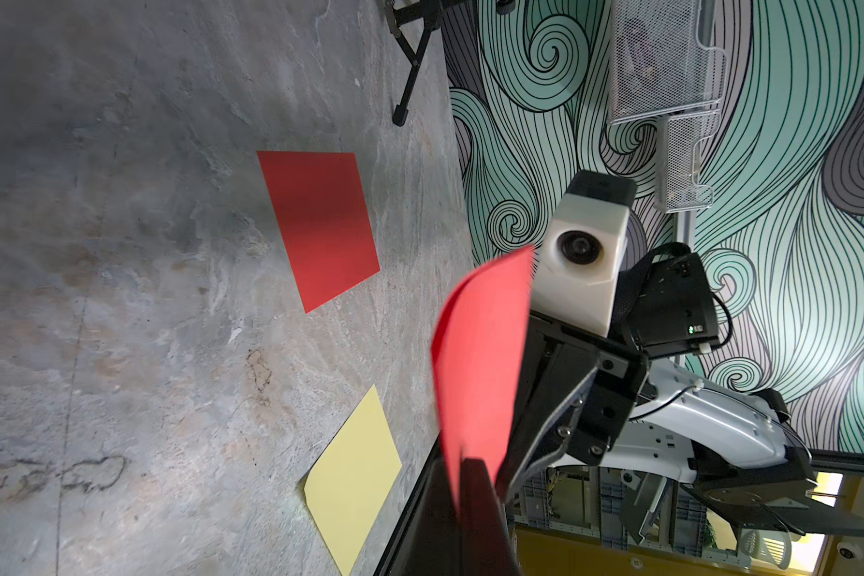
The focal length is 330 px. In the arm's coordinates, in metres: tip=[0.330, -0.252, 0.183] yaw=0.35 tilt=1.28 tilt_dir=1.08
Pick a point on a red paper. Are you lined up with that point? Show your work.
Red paper: at (314, 182)
Spot straight below the gripper: (118, 434)
Error right in the image: about 0.100 m
Error up in the image: about 0.183 m
Image right, in the arm's axes = (cos(yaw), sin(yaw)) = (cos(0.35), sin(0.35)) = (0.939, 0.343)
Image up, in the arm's axes = (-sin(yaw), cos(yaw)) = (-0.343, 0.939)
Move = error right * image right + error up * image up = 0.100 * (0.939, 0.343) + 0.183 * (-0.343, 0.939) = (0.031, 0.206) m
Goal = tip + move = (0.330, -0.252) + (0.031, 0.206) = (0.361, -0.046) m
Length of the move = sqrt(0.031^2 + 0.206^2) = 0.208 m
Lined up (within 0.02 m)? 0.208 >= 0.02, so no
